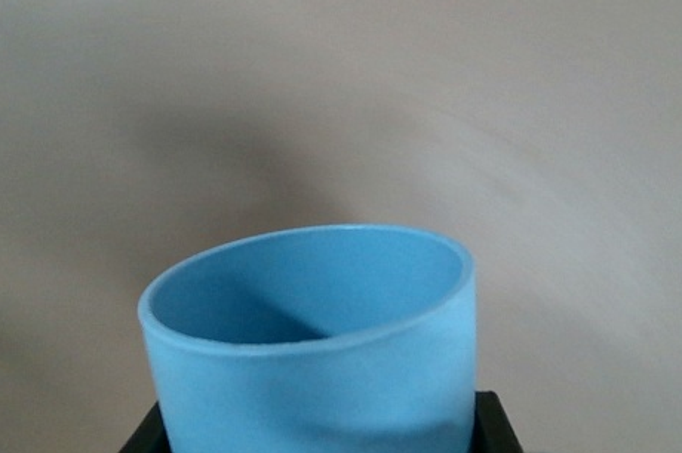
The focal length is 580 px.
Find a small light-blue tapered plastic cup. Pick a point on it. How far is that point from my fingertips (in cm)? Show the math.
Where the fingertips would meet: at (330, 412), depth ~ 16.4 cm
Small light-blue tapered plastic cup: at (313, 350), depth ~ 10.6 cm
Forward = object depth - fingertip depth = 10.6 - 16.4 = -5.8 cm
Right of the fingertips ~ 0.1 cm
Down from the fingertips ~ -3.3 cm
Distance = sqrt(forward**2 + right**2 + down**2) = sqrt((-5.8)**2 + 0.1**2 + (-3.3)**2) = 6.7 cm
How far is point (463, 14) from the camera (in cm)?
26.9
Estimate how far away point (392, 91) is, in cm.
27.3
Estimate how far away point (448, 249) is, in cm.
15.1
